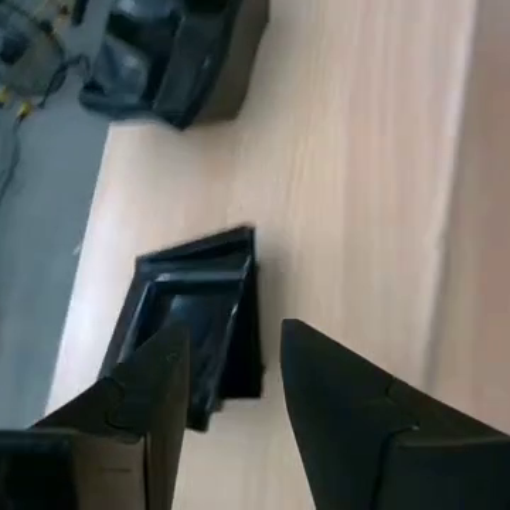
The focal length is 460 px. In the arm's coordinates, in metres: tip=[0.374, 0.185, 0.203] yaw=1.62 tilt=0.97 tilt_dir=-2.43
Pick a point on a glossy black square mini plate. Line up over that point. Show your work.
Glossy black square mini plate: at (200, 319)
Going straight down, the gripper lands at: (469, 391)
Offset right in the picture ≈ -0.052 m
Offset up in the picture ≈ 0.021 m
Picture right, in the arm's axes = (cos(yaw), sin(yaw)) = (cos(1.62), sin(1.62)) = (-0.049, 0.999)
Picture up, in the arm's axes = (-sin(yaw), cos(yaw)) = (-0.999, -0.049)
Move = offset right × picture right + offset up × picture up = -0.052 × (-0.049, 0.999) + 0.021 × (-0.999, -0.049) = (-0.018, -0.053) m
Goal = tip + move = (0.374, 0.185) + (-0.018, -0.053) = (0.356, 0.132) m
Length of the move = √((-0.018)² + (-0.053)²) = 0.056 m
Lined up before the move (within 0.02 m)? 0.056 ≥ 0.02, so no
